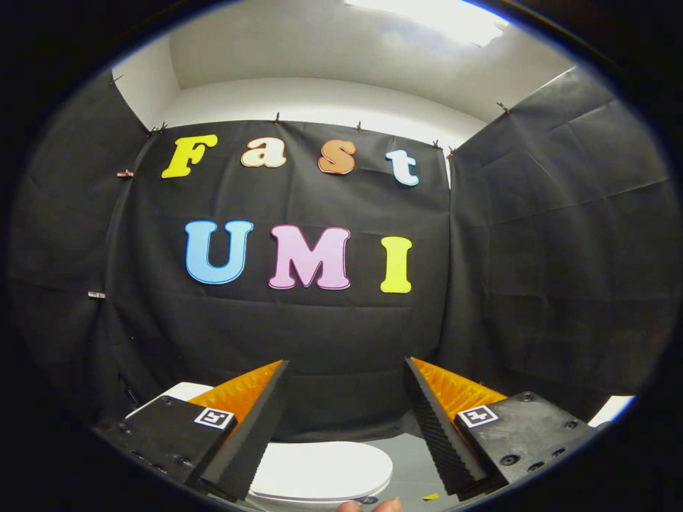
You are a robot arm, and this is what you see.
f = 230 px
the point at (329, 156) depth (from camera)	1214 mm.
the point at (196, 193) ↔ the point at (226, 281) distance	572 mm.
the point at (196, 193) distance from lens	1009 mm.
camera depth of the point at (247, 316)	915 mm.
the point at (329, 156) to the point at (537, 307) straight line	1326 mm.
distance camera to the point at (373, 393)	954 mm.
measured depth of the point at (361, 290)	1049 mm.
